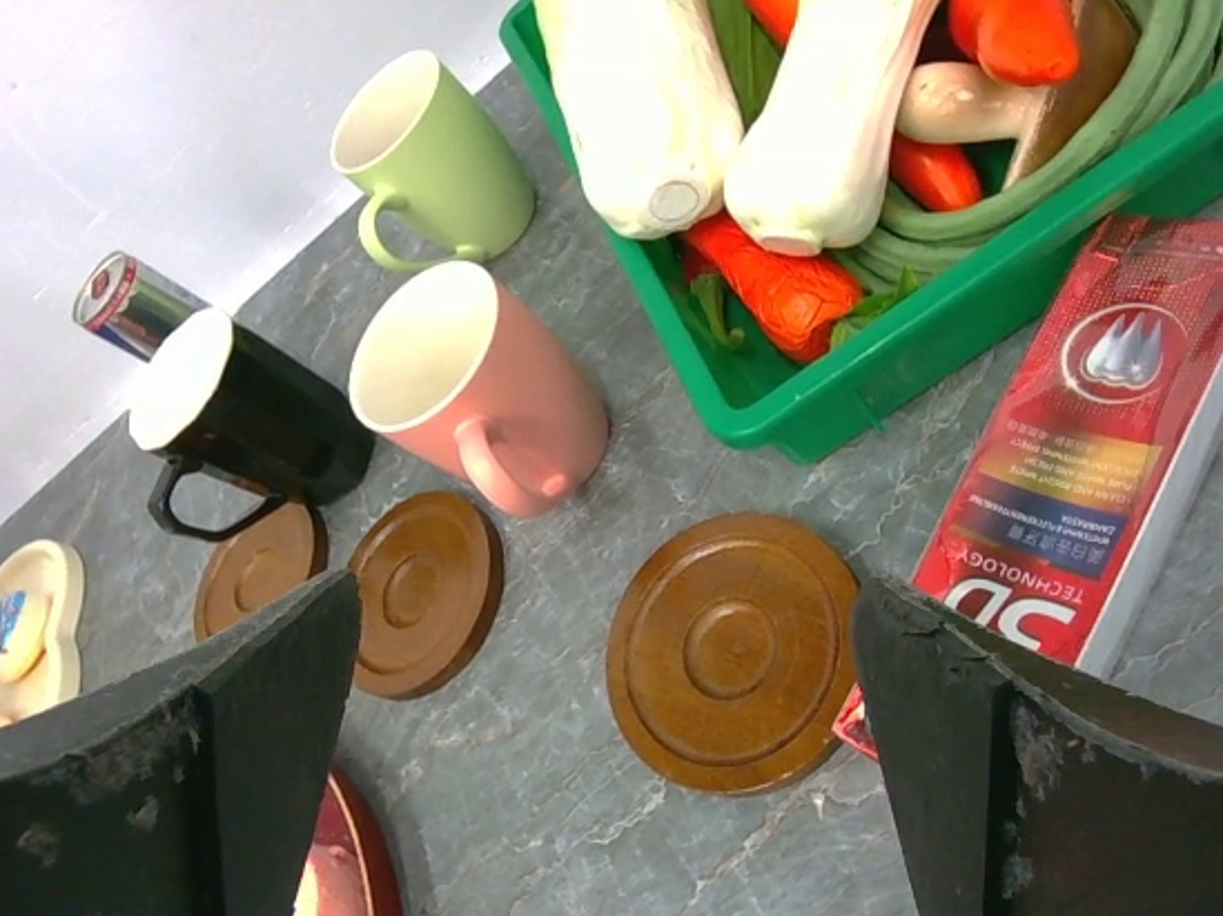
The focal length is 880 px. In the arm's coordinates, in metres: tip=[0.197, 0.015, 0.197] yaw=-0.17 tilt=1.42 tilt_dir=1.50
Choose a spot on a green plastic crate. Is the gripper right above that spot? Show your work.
Green plastic crate: at (1219, 143)
Where the gripper would land: (918, 772)
Gap right in the image: about 0.139 m
Gap up in the image: about 0.173 m
Image right, in the arm's axes = (cos(yaw), sin(yaw)) = (cos(-0.17), sin(-0.17)) = (0.986, -0.169)
Image up, in the arm's axes = (-sin(yaw), cos(yaw)) = (0.169, 0.986)
Move = gap right * image right + gap up * image up = 0.139 * (0.986, -0.169) + 0.173 * (0.169, 0.986) = (0.166, 0.147) m
Goal = tip + move = (0.197, 0.015) + (0.166, 0.147) = (0.363, 0.162) m
Distance to move = sqrt(0.166^2 + 0.147^2) = 0.222 m
Lined up (within 0.02 m)? 0.222 >= 0.02, so no
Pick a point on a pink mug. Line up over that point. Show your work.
Pink mug: at (442, 406)
Where the gripper would land: (918, 772)
Gap right in the image: about -0.131 m
Gap up in the image: about 0.138 m
Image right, in the arm's axes = (cos(yaw), sin(yaw)) = (cos(-0.17), sin(-0.17)) = (0.986, -0.169)
Image up, in the arm's axes = (-sin(yaw), cos(yaw)) = (0.169, 0.986)
Move = gap right * image right + gap up * image up = -0.131 * (0.986, -0.169) + 0.138 * (0.169, 0.986) = (-0.106, 0.158) m
Goal = tip + move = (0.197, 0.015) + (-0.106, 0.158) = (0.091, 0.173) m
Distance to move = sqrt((-0.106)^2 + 0.158^2) = 0.190 m
Lined up to begin with (within 0.02 m)? 0.190 >= 0.02, so no
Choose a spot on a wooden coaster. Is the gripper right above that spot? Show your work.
Wooden coaster: at (729, 647)
Where the gripper would land: (918, 772)
Gap right in the image: about -0.062 m
Gap up in the image: about 0.053 m
Image right, in the arm's axes = (cos(yaw), sin(yaw)) = (cos(-0.17), sin(-0.17)) = (0.986, -0.169)
Image up, in the arm's axes = (-sin(yaw), cos(yaw)) = (0.169, 0.986)
Move = gap right * image right + gap up * image up = -0.062 * (0.986, -0.169) + 0.053 * (0.169, 0.986) = (-0.052, 0.063) m
Goal = tip + move = (0.197, 0.015) + (-0.052, 0.063) = (0.145, 0.078) m
Distance to move = sqrt((-0.052)^2 + 0.063^2) = 0.082 m
Lined up (within 0.02 m)? 0.082 >= 0.02, so no
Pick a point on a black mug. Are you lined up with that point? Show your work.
Black mug: at (232, 411)
Where the gripper would land: (918, 772)
Gap right in the image: about -0.284 m
Gap up in the image: about 0.195 m
Image right, in the arm's axes = (cos(yaw), sin(yaw)) = (cos(-0.17), sin(-0.17)) = (0.986, -0.169)
Image up, in the arm's axes = (-sin(yaw), cos(yaw)) = (0.169, 0.986)
Move = gap right * image right + gap up * image up = -0.284 * (0.986, -0.169) + 0.195 * (0.169, 0.986) = (-0.247, 0.240) m
Goal = tip + move = (0.197, 0.015) + (-0.247, 0.240) = (-0.050, 0.255) m
Distance to move = sqrt((-0.247)^2 + 0.240^2) = 0.344 m
Lined up (within 0.02 m)? 0.344 >= 0.02, so no
